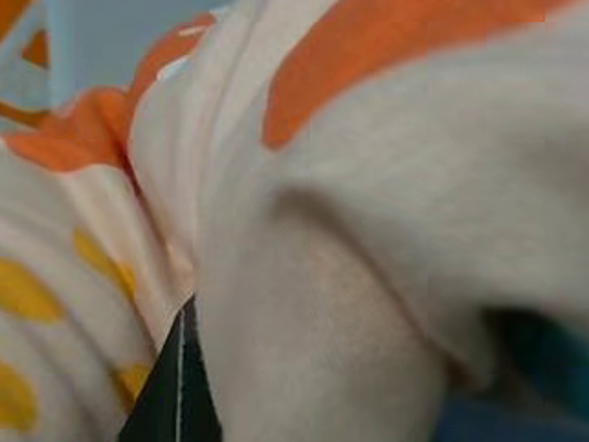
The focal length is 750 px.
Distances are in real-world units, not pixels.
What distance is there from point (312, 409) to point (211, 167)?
36mm

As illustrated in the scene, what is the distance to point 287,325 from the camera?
0.059 metres

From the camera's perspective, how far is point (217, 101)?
98 millimetres

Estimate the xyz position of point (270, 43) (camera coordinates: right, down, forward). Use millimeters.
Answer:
(-3, -22, 94)

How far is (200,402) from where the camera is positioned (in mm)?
72

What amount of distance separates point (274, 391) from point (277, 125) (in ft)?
0.077

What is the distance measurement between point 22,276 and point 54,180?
0.038m

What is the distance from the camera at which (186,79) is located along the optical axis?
0.373 ft

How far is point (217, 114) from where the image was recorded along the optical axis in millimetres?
94

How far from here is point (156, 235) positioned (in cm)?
12.2

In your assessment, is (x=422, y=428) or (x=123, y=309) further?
(x=123, y=309)

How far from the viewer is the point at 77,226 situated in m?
0.118

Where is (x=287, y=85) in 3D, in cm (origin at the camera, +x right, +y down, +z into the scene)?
(-0.1, -1.3, 7.1)

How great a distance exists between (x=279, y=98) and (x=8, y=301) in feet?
0.143

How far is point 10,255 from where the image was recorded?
0.098 metres

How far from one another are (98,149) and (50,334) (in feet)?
0.197

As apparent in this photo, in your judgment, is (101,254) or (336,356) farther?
(101,254)

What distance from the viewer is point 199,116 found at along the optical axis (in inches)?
4.11

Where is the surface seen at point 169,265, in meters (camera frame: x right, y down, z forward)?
(-0.020, 0.007, 0.119)

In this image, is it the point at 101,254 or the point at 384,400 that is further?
the point at 101,254
